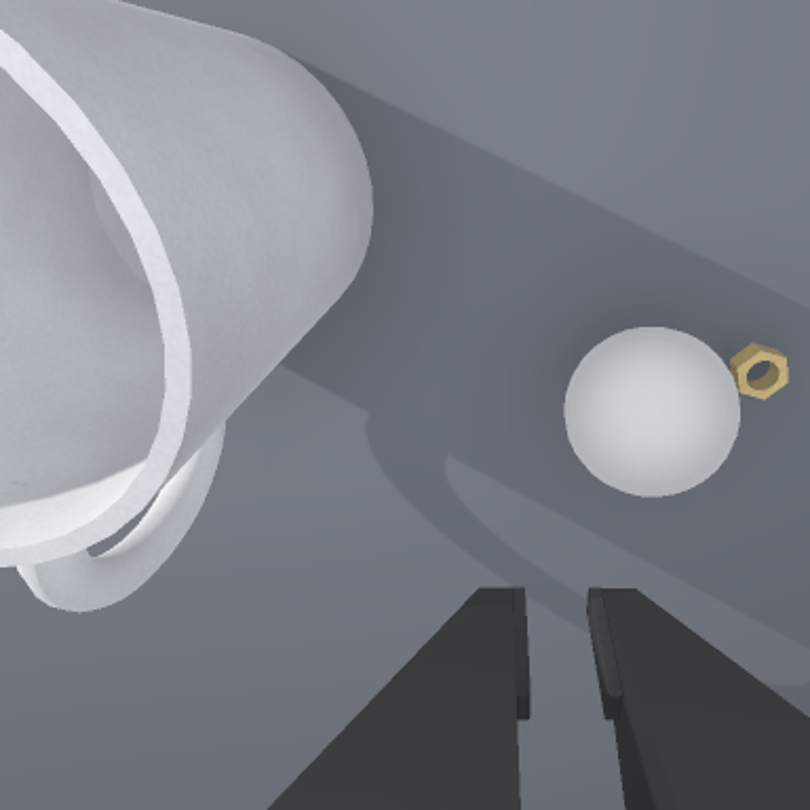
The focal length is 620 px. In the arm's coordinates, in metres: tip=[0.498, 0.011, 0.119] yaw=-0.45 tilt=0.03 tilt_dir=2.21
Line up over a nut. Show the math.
Nut: at (764, 382)
Spot straight below the gripper: (540, 416)
Gap right in the image ≈ 0.062 m
Gap up in the image ≈ 0.012 m
Image right, in the arm's axes = (cos(yaw), sin(yaw)) = (cos(-0.45), sin(-0.45)) = (0.900, -0.435)
Image up, in the arm's axes = (-sin(yaw), cos(yaw)) = (0.435, 0.900)
Move = gap right * image right + gap up * image up = 0.062 * (0.900, -0.435) + 0.012 * (0.435, 0.900) = (0.061, -0.016) m
Target = tip + move = (0.498, 0.011) + (0.061, -0.016) = (0.559, -0.005) m
Length of the move = sqrt(0.061^2 + (-0.016)^2) = 0.063 m
Lined up to begin with (within 0.02 m)? 0.063 >= 0.02, so no
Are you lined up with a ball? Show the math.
Ball: at (652, 412)
Spot straight below the gripper: (540, 416)
Gap right in the image ≈ 0.023 m
Gap up in the image ≈ 0.021 m
Image right, in the arm's axes = (cos(yaw), sin(yaw)) = (cos(-0.45), sin(-0.45)) = (0.900, -0.435)
Image up, in the arm's axes = (-sin(yaw), cos(yaw)) = (0.435, 0.900)
Move = gap right * image right + gap up * image up = 0.023 * (0.900, -0.435) + 0.021 * (0.435, 0.900) = (0.030, 0.009) m
Target = tip + move = (0.498, 0.011) + (0.030, 0.009) = (0.528, 0.020) m
Length of the move = sqrt(0.030^2 + 0.009^2) = 0.031 m
Lined up (within 0.02 m)? 0.031 >= 0.02, so no
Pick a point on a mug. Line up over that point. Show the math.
Mug: at (74, 296)
Spot straight below the gripper: (540, 416)
Gap right in the image ≈ -0.109 m
Gap up in the image ≈ 0.045 m
Image right, in the arm's axes = (cos(yaw), sin(yaw)) = (cos(-0.45), sin(-0.45)) = (0.900, -0.435)
Image up, in the arm's axes = (-sin(yaw), cos(yaw)) = (0.435, 0.900)
Move = gap right * image right + gap up * image up = -0.109 * (0.900, -0.435) + 0.045 * (0.435, 0.900) = (-0.079, 0.088) m
Target = tip + move = (0.498, 0.011) + (-0.079, 0.088) = (0.419, 0.099) m
Length of the move = sqrt((-0.079)^2 + 0.088^2) = 0.118 m
Lined up to begin with (within 0.02 m)? 0.118 >= 0.02, so no
